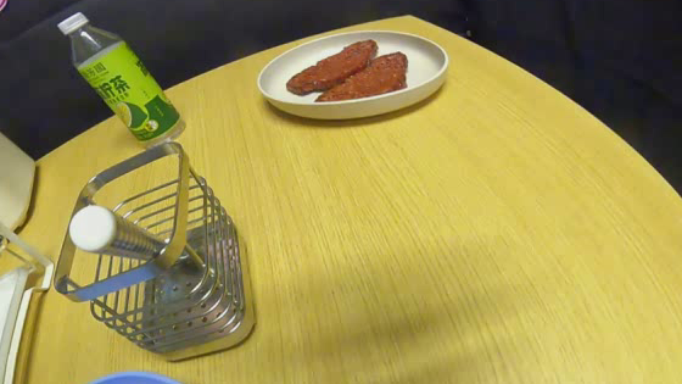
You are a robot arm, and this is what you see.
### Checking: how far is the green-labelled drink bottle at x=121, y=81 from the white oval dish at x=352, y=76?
Approximately 24.0 centimetres

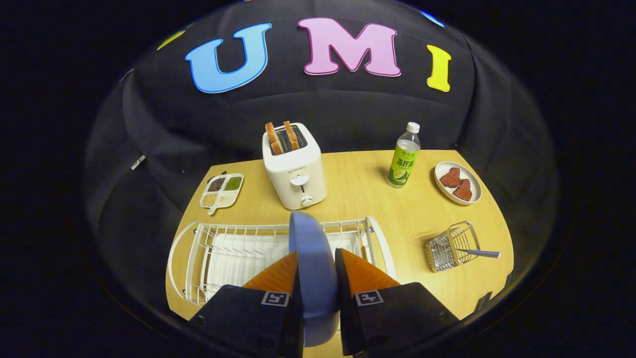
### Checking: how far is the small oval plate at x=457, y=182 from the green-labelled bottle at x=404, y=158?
Approximately 26.7 centimetres

